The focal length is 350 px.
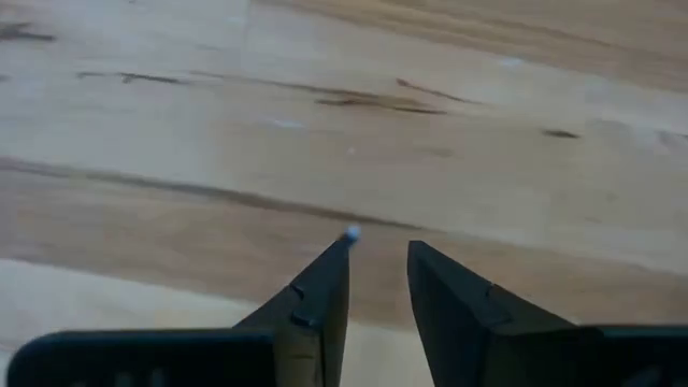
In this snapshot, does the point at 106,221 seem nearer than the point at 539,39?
No

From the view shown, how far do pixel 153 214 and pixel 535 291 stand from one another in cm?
14.5

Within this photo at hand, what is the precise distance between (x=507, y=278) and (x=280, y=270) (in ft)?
0.28

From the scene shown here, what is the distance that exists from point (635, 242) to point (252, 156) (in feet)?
0.45

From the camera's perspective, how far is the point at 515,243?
0.12 m

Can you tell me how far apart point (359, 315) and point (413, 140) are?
73 millimetres

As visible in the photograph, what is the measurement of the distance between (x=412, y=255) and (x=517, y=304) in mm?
36

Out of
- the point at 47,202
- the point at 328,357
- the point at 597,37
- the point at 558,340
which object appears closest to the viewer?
the point at 558,340

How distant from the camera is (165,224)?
0.13 m

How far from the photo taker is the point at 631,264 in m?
0.12

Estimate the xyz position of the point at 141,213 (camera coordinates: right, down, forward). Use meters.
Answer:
(-0.077, 0.007, 0.126)

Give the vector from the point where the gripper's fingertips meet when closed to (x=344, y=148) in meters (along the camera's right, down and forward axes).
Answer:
(-0.013, -0.033, 0.004)

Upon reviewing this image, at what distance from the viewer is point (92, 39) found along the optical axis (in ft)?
0.34

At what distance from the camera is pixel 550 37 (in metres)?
0.10

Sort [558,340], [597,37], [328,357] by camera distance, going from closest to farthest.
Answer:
[558,340] < [328,357] < [597,37]

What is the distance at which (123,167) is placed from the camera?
0.392 ft

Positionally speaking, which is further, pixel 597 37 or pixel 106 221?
pixel 106 221

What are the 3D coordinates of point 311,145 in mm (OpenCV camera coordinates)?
(-13, -15, 113)

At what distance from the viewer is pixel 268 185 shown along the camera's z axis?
0.12 metres

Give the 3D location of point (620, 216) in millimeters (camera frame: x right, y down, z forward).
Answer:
(92, 8, 117)

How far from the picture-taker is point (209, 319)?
0.466 ft

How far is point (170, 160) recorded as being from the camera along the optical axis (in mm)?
118

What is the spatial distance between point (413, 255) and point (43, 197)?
0.13 metres

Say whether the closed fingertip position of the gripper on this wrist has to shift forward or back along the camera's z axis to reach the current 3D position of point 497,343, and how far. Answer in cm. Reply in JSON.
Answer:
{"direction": "back", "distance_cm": 5.3}

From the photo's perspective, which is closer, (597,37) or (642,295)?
(597,37)

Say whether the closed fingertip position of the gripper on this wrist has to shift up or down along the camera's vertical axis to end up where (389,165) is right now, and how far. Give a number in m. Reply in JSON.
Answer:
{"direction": "up", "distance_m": 0.028}

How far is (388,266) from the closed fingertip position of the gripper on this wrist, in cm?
2.2
